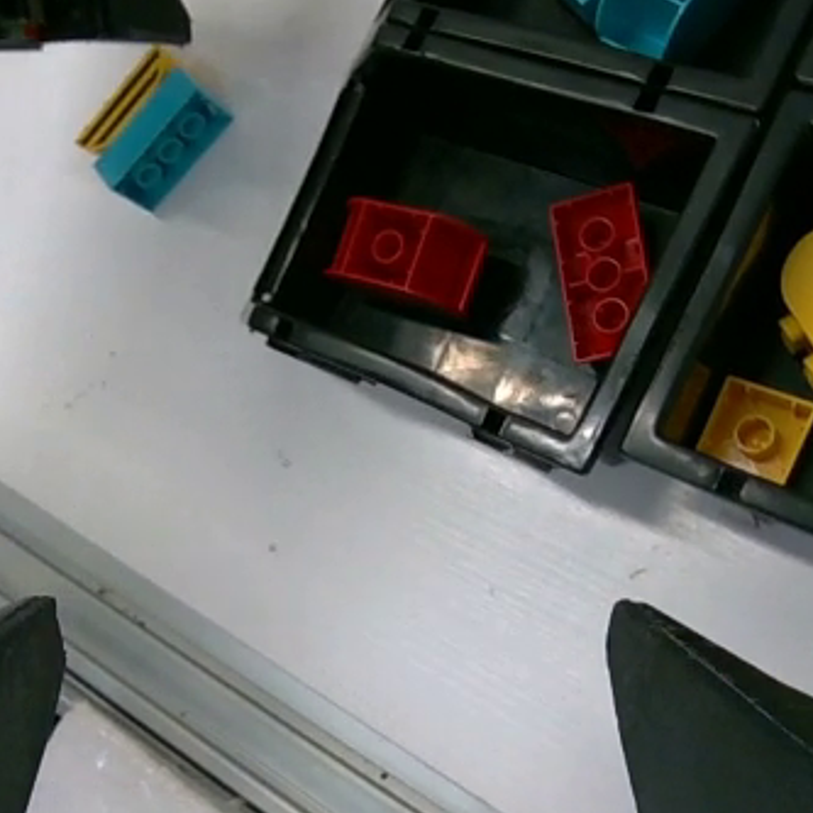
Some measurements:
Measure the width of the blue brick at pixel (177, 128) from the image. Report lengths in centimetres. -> 3.5 cm
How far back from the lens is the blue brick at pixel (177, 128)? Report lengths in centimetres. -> 45.4 cm
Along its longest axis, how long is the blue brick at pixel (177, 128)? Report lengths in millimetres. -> 62 mm
